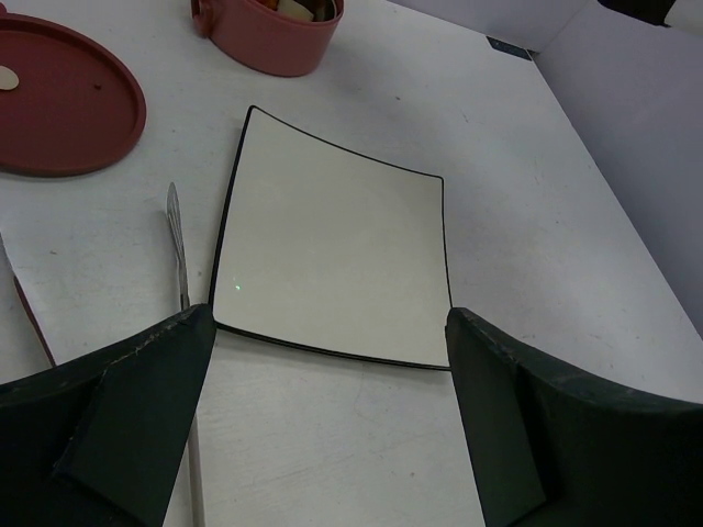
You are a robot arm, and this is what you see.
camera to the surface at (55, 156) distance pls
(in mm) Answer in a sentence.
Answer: From the viewpoint of this photo, the surface at (55, 156) is 309 mm away.
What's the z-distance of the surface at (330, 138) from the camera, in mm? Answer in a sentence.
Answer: Measured from the camera, the surface at (330, 138) is 455 mm away.
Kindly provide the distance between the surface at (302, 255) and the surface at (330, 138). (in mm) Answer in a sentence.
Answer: distance from the surface at (302, 255) to the surface at (330, 138) is roughly 163 mm
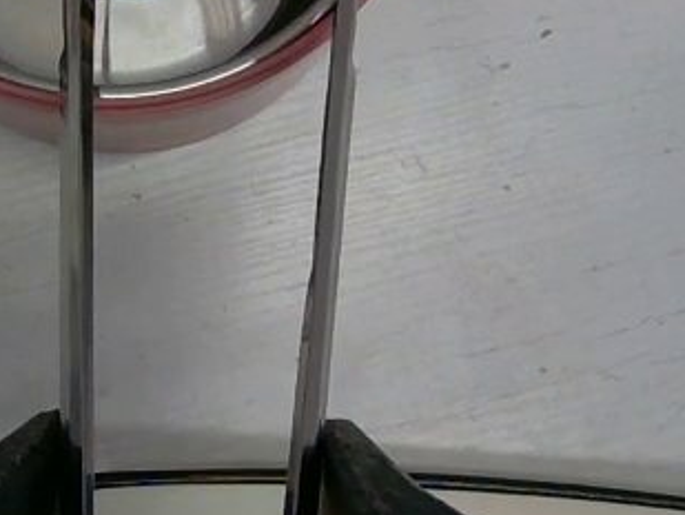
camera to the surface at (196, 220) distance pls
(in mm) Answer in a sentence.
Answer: From the viewpoint of this photo, the surface at (196, 220) is 245 mm away.
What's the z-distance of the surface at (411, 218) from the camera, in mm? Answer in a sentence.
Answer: Measured from the camera, the surface at (411, 218) is 259 mm away.
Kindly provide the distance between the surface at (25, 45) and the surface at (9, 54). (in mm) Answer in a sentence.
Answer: distance from the surface at (25, 45) to the surface at (9, 54) is roughly 5 mm
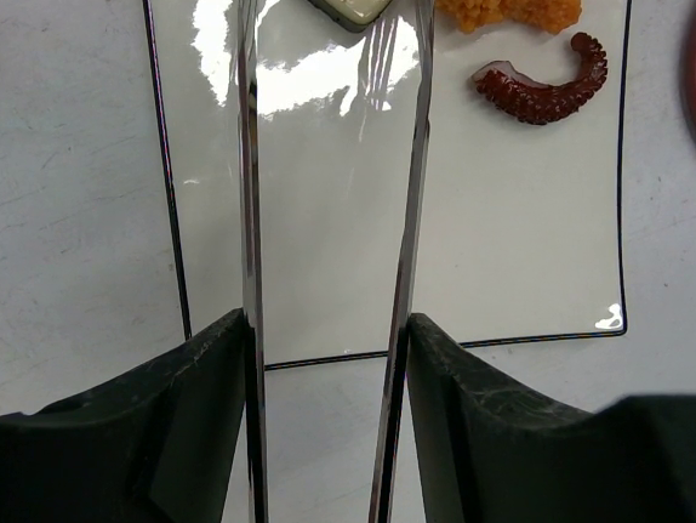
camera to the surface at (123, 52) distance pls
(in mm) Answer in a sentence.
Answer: From the viewpoint of this photo, the surface at (123, 52) is 212 mm away.
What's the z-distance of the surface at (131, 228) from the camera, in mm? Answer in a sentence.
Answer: Measured from the camera, the surface at (131, 228) is 224 mm away.
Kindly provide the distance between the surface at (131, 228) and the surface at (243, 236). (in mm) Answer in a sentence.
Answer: distance from the surface at (131, 228) to the surface at (243, 236) is roughly 54 mm
